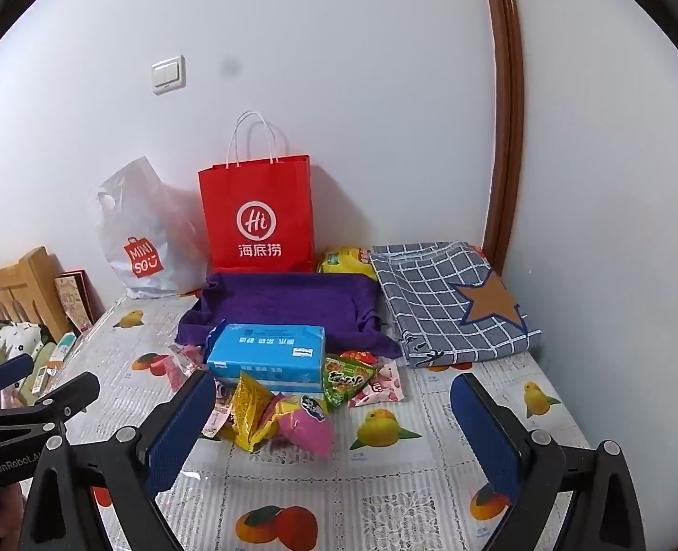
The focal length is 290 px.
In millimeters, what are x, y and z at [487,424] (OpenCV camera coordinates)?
(45, 44, 71)

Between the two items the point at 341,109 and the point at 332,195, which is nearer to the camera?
the point at 341,109

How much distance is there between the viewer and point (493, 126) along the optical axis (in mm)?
585

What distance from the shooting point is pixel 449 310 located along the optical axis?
0.511 m

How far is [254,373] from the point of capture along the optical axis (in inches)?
14.05

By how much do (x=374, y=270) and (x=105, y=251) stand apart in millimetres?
638

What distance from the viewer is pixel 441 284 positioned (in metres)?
0.584

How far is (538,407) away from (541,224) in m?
0.401

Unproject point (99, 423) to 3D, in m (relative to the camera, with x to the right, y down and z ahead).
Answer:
(-0.354, 0.211, 0.278)

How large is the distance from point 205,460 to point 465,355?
0.387m

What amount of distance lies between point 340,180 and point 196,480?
24.80 inches

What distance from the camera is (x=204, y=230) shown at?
0.680 m

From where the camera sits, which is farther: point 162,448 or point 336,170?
point 336,170

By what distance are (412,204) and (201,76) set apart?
0.598 meters

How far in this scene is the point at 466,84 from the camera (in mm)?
536

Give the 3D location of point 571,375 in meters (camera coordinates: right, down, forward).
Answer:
(0.460, 0.187, 0.411)

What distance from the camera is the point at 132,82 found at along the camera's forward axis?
0.470 m

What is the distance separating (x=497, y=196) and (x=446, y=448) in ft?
1.984

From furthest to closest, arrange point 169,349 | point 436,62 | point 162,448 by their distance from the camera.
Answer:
point 436,62, point 169,349, point 162,448

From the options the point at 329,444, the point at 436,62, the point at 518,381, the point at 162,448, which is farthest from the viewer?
the point at 436,62

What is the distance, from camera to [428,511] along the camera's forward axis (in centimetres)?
21.7

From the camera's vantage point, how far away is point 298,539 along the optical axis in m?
0.192

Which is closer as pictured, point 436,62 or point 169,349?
point 169,349
